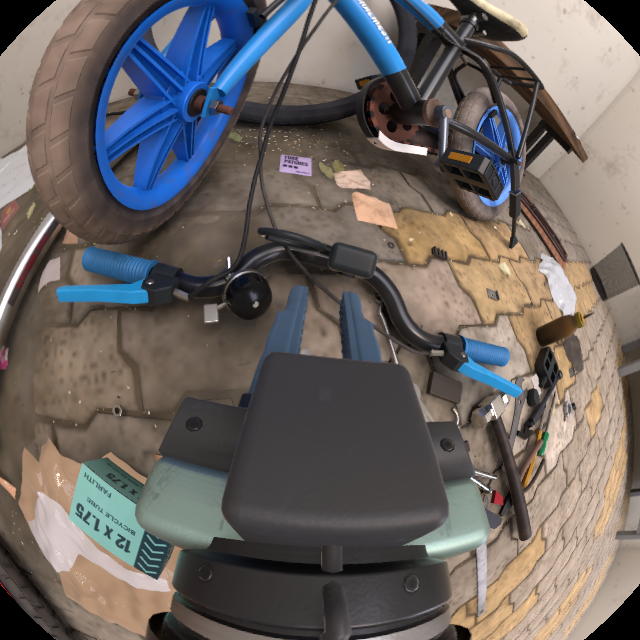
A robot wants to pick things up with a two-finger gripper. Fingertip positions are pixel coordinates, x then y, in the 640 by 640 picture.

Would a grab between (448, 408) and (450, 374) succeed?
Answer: Yes

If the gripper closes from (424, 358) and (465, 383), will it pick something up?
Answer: No

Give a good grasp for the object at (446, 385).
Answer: [[439, 408], [445, 369]]

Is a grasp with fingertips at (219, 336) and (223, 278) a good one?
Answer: Yes

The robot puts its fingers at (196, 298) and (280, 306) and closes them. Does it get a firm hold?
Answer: Yes

